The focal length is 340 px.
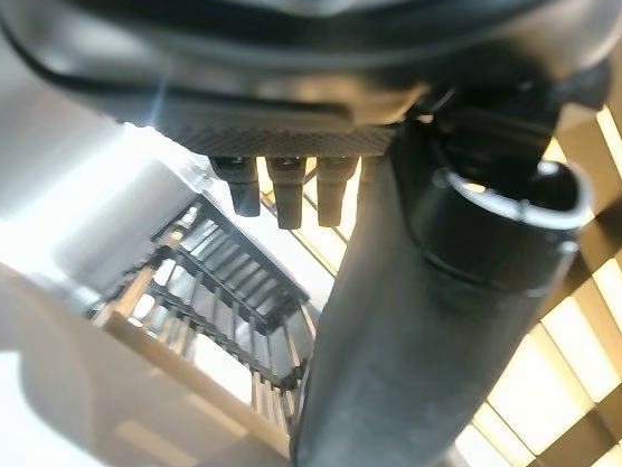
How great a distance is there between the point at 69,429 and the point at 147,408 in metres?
0.020

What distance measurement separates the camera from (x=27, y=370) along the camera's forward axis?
0.066 metres

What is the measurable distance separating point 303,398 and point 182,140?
0.070 metres

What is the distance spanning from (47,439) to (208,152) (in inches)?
2.51

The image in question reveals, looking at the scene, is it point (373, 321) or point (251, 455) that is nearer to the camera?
point (373, 321)

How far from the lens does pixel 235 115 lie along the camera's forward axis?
0.067 meters

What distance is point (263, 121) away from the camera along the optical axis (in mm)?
67

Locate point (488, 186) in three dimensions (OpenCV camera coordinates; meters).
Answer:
(0.030, -0.008, 0.056)

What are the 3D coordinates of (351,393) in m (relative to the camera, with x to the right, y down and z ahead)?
(0.008, 0.033, 0.069)

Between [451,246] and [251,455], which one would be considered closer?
[451,246]

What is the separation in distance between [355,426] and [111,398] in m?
0.052

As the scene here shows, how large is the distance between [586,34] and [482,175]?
2.3 cm

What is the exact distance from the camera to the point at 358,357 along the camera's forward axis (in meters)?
0.063

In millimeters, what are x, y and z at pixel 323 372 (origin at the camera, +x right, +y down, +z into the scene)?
(3, 31, 73)

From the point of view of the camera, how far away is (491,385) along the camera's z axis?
2.47 inches

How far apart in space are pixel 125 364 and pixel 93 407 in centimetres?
1.9

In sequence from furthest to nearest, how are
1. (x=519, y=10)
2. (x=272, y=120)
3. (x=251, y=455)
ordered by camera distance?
(x=251, y=455)
(x=272, y=120)
(x=519, y=10)

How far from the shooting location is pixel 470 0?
1.74 inches

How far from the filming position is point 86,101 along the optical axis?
64 millimetres

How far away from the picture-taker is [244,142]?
0.260 ft

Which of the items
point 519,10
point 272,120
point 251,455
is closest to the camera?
point 519,10

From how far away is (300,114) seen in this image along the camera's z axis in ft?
0.205
